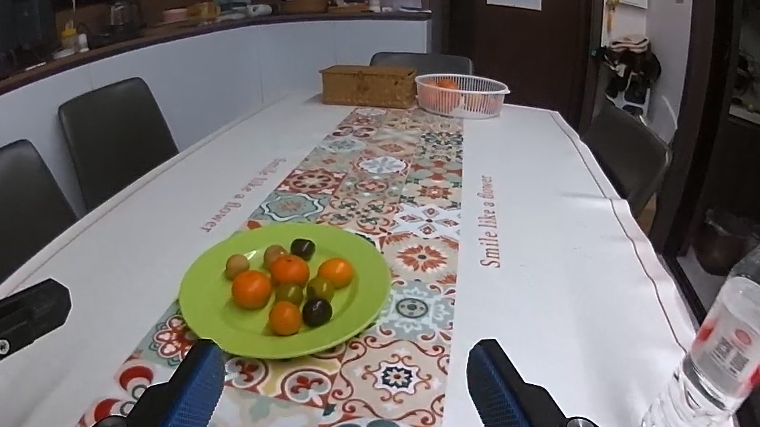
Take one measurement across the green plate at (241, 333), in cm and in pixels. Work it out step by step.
Actual span ≈ 21.7 cm
Edge pixels: (179, 291), (389, 291)
Span in pixels = 389 - 179 = 210 px
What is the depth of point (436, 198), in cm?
61.5
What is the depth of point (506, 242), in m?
0.508
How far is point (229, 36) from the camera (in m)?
1.730
